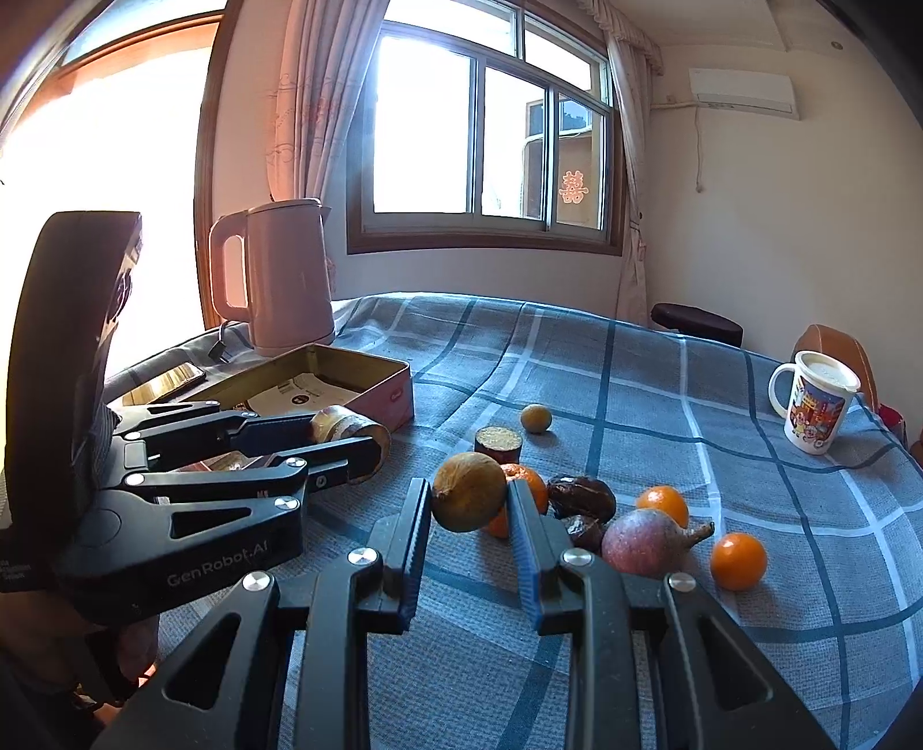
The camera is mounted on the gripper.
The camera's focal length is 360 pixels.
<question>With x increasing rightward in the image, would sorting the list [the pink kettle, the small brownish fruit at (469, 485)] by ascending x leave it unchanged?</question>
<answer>Yes.</answer>
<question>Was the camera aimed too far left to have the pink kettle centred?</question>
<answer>No.</answer>
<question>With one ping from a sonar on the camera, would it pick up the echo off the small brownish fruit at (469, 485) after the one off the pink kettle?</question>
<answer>No.</answer>
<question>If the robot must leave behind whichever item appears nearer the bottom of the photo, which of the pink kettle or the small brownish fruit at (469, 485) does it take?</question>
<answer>The pink kettle.</answer>
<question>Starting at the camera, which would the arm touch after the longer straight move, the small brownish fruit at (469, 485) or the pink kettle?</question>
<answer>The pink kettle.</answer>
